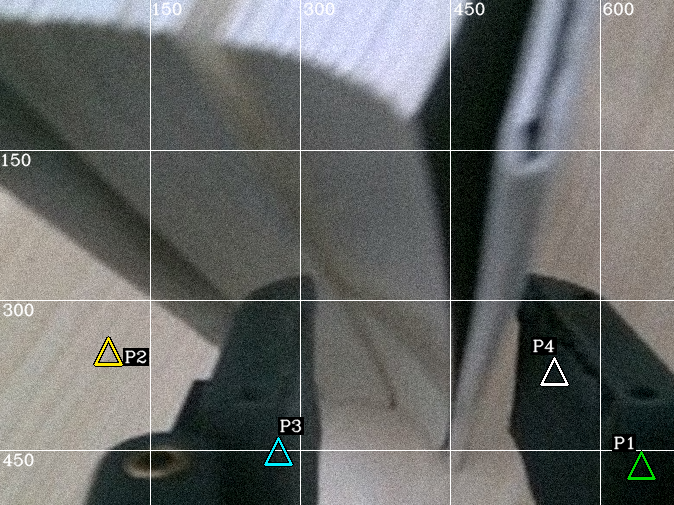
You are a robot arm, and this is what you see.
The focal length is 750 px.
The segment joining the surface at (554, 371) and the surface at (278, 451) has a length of 4 cm.
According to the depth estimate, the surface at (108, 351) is 27 cm from the camera.
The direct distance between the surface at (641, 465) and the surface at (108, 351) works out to 23 cm.
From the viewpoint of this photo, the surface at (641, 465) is 7 cm away.
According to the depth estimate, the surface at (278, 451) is 7 cm from the camera.
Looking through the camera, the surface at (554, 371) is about 9 cm away.
